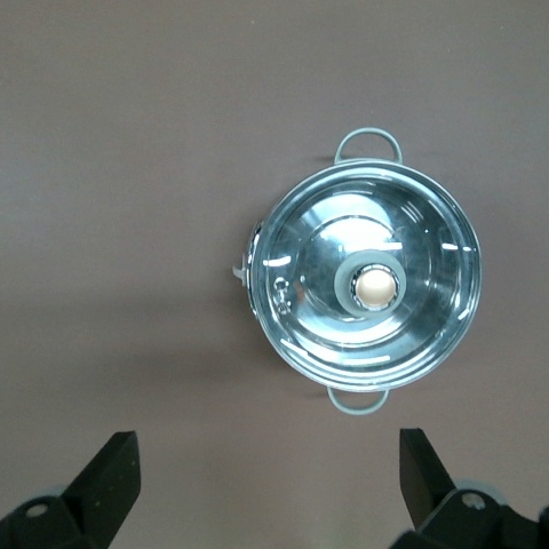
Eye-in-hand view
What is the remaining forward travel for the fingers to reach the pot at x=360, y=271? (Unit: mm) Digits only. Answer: 253
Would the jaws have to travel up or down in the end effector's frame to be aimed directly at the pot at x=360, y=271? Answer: up
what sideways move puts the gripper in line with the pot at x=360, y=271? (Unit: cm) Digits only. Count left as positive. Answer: -7.0
